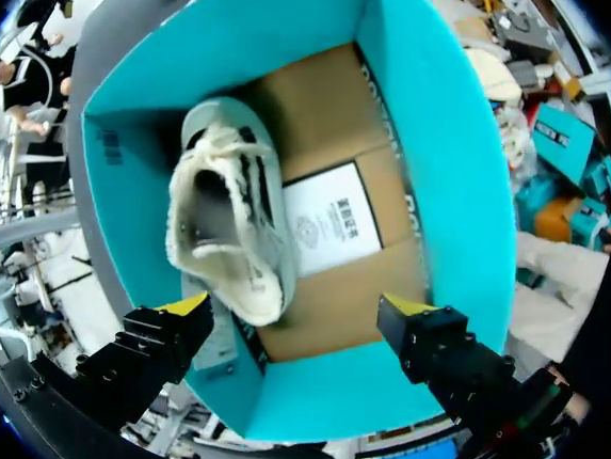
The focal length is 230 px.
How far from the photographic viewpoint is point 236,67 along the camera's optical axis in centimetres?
18.7

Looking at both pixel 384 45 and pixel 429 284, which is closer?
pixel 384 45

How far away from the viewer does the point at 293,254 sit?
0.893 feet

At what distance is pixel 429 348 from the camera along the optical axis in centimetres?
6.3

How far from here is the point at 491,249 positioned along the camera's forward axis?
119 millimetres

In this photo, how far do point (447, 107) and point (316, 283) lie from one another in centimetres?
23.9

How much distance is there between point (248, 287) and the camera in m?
0.26

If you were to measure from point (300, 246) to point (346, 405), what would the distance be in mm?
205

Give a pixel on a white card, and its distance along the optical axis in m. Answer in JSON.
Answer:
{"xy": [334, 223], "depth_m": 0.262}

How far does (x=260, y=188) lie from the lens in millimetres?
212

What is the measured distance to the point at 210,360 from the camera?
0.20 m

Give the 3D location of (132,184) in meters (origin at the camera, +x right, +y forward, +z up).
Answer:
(-0.171, 0.173, 0.043)

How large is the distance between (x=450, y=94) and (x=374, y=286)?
0.752 feet

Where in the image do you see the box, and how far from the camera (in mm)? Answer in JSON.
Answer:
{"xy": [457, 179], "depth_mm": 137}

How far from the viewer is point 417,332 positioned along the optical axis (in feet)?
0.24

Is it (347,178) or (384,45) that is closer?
(384,45)

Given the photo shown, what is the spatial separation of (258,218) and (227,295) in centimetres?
10.8

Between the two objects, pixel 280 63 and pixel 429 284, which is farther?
pixel 429 284

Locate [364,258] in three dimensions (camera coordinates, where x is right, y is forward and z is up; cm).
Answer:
(7.1, 26.6, -3.6)

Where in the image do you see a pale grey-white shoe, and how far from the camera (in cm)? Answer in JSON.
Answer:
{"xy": [236, 207], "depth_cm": 16.9}
